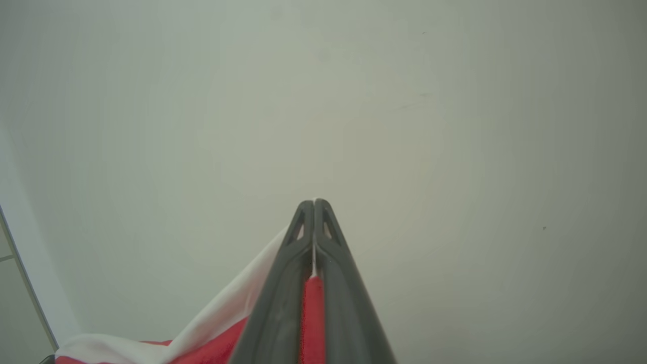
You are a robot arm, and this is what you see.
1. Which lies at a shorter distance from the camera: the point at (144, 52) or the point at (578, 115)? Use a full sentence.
Comparing how far the point at (144, 52) and the point at (578, 115) are from the camera, the nearer is the point at (578, 115).
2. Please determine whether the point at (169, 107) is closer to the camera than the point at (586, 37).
no
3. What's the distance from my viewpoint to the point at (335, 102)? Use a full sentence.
The picture puts the point at (335, 102) at a depth of 47.1 cm.
